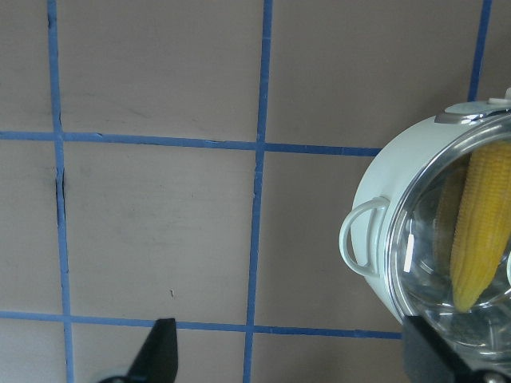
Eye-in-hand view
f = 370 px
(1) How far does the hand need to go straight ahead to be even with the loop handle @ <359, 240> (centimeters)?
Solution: Something like 20.7 centimetres.
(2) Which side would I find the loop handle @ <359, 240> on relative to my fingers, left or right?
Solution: For the loop handle @ <359, 240>, it's right.
